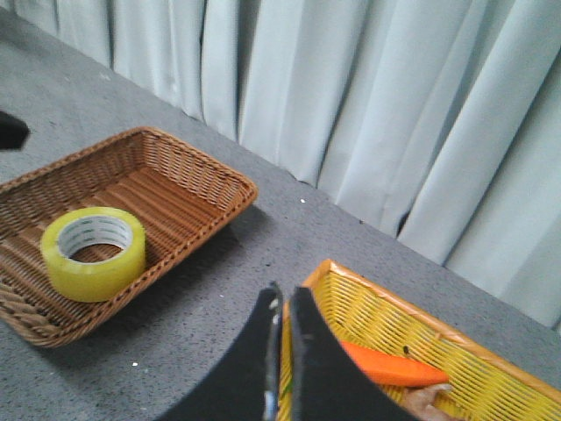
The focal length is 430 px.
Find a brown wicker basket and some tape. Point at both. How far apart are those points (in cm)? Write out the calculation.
Brown wicker basket: pixel (143, 171), depth: about 68.0 cm
Tape: pixel (88, 282), depth: about 46.2 cm
Difference across the image: about 13.5 cm
Depth difference = 68.0 - 46.2 = 21.8 cm
Straight-line distance = sqrt(difference across the image^2 + depth difference^2) = sqrt(13.5^2 + 21.8^2) = 25.6 cm
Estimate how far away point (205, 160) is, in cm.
63.8
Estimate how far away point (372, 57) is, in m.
0.601
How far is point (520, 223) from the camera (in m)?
0.565
